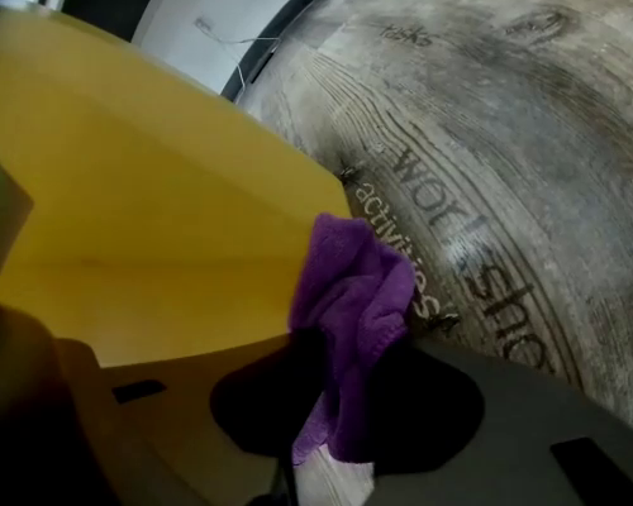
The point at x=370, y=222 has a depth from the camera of 5in.
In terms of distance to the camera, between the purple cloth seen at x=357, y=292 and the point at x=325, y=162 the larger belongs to the point at x=325, y=162.
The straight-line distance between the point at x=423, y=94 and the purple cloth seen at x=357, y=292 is 6in.
